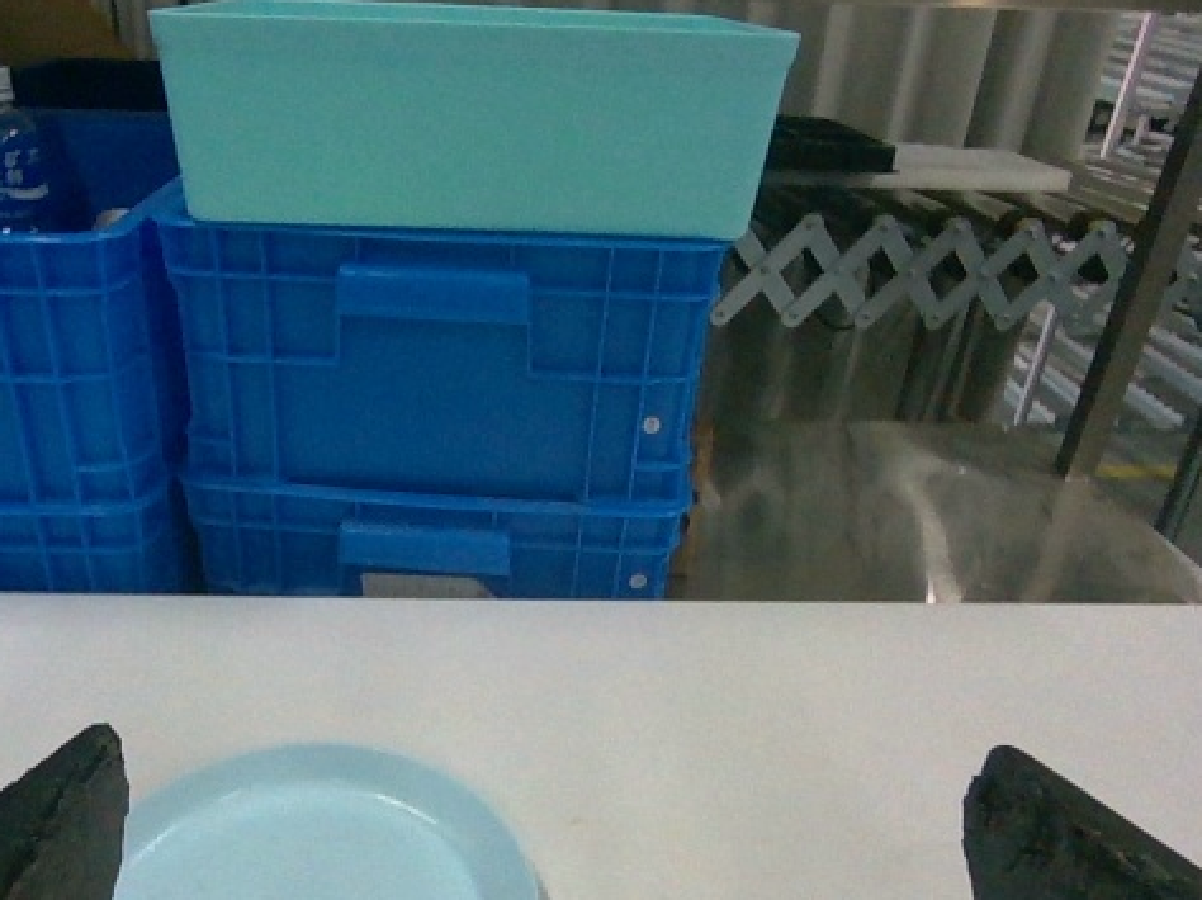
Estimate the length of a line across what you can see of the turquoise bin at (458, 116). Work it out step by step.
Actual size: about 30.0 cm
Endpoints: (170, 106), (773, 129)
Size in pixels = sqrt((773 - 170)^2 + (129 - 106)^2) = 603 px
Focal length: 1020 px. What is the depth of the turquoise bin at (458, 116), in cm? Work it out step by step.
Distance from the camera = focal length * actual size / size in pixels = 1020 * 30.0 / 603 = 50.7 cm
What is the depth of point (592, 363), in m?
0.572
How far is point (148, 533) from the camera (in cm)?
60.4
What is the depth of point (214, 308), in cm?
56.4
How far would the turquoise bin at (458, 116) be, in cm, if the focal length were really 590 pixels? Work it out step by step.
Distance from the camera = focal length * actual size / size in pixels = 590 * 30.0 / 603 = 29.4 cm
